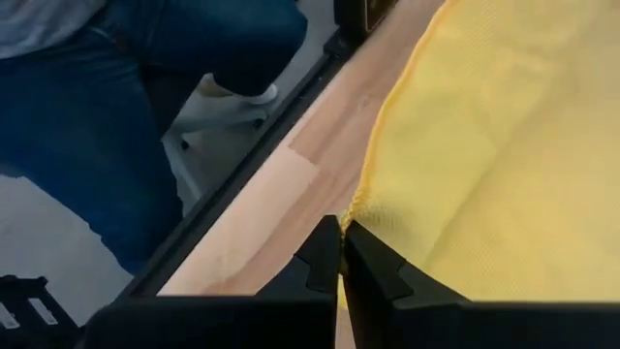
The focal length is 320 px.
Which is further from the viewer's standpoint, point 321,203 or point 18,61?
point 18,61

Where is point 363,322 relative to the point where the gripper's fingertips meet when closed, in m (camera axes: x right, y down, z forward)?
(0.003, 0.018, -0.032)

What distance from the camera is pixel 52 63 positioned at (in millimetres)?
506

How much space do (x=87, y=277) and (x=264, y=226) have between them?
44.25 inches

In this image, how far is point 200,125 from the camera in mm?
1164

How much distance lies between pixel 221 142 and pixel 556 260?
3.688 ft

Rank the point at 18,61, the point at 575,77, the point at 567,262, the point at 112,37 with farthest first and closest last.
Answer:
the point at 112,37 → the point at 18,61 → the point at 575,77 → the point at 567,262

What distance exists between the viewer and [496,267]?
17.9cm

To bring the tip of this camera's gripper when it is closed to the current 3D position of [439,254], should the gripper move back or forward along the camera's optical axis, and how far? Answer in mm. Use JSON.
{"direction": "forward", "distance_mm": 74}

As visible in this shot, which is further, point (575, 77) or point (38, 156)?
point (38, 156)

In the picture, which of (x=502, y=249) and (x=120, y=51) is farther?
(x=120, y=51)

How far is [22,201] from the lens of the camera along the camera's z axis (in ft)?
3.826

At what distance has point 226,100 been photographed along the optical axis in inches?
45.84

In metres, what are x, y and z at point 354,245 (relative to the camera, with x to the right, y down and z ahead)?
(0.012, 0.019, 0.084)

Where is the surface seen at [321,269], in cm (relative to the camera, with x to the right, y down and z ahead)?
(0.2, 2.0, 6.8)

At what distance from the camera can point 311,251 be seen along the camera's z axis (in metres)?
0.077

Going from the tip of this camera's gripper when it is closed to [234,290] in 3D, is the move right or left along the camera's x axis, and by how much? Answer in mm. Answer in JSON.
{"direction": "left", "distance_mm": 58}

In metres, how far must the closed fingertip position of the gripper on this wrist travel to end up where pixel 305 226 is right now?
0.099

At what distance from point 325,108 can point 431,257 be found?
126 millimetres

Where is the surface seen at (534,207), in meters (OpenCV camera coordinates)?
(0.134, 0.019, 0.186)

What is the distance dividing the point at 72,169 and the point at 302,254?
0.613m

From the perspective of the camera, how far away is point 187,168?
1.125 m

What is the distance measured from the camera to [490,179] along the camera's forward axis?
195mm

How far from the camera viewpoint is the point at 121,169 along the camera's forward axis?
0.547 metres

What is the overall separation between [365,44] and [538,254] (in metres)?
0.188

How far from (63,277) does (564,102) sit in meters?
1.355

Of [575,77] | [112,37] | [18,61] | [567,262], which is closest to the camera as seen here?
[567,262]
